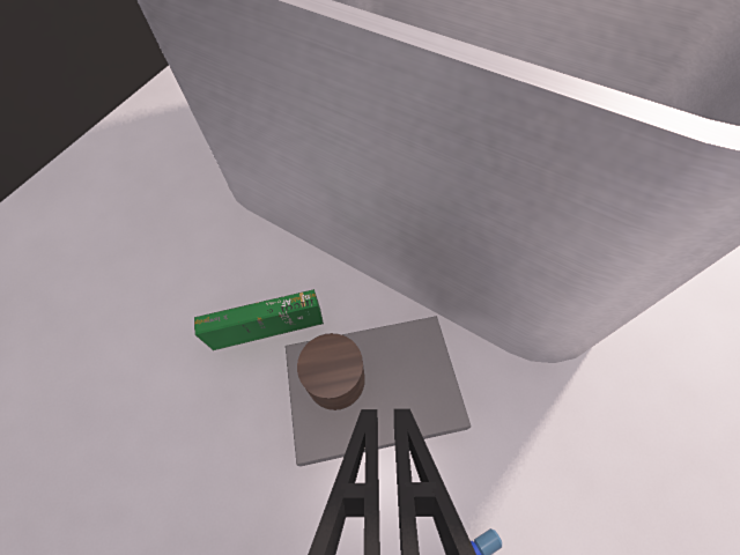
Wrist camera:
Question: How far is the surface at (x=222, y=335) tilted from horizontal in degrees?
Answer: 90

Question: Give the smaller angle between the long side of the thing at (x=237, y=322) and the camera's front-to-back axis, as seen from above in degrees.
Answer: 78

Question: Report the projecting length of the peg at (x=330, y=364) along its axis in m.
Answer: 0.025

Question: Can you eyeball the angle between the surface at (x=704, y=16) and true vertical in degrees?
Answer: 0

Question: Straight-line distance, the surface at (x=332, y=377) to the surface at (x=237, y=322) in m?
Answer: 0.055

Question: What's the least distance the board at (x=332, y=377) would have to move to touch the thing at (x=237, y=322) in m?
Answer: 0.010

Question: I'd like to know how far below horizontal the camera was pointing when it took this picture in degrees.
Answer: 61

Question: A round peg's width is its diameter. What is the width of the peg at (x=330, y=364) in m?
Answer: 0.026

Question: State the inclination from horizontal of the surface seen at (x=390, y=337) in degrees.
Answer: 0

